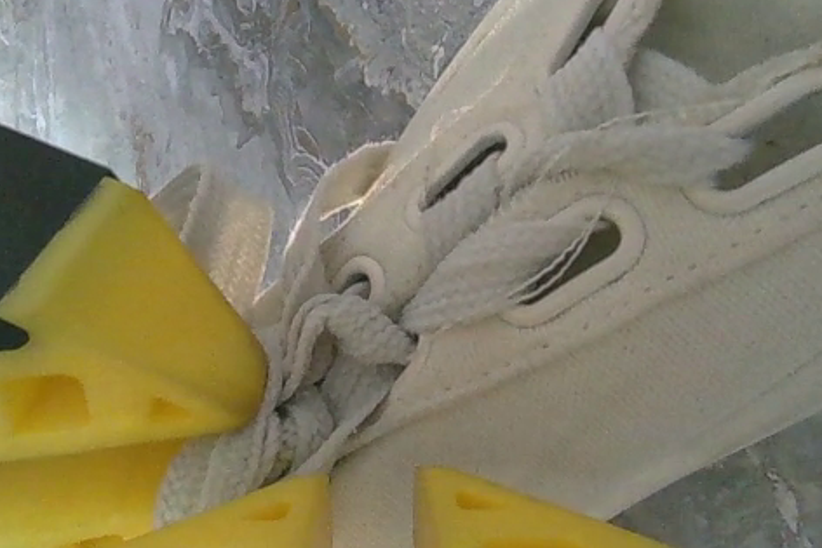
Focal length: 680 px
How far is the slotted eyelets @ (781, 133) displaced sideways from the gripper fingers, in mm?
Answer:
52 millimeters to the right.
how far ahead of the gripper tips is the slotted eyelets @ (781, 133) along its axis
Answer in mm.
Answer:
15 millimeters.
In the gripper frame, how far must I translate up or down so I'm aligned with the slotted eyelets @ (781, 133), in mm?
Answer:
48 millimeters up.
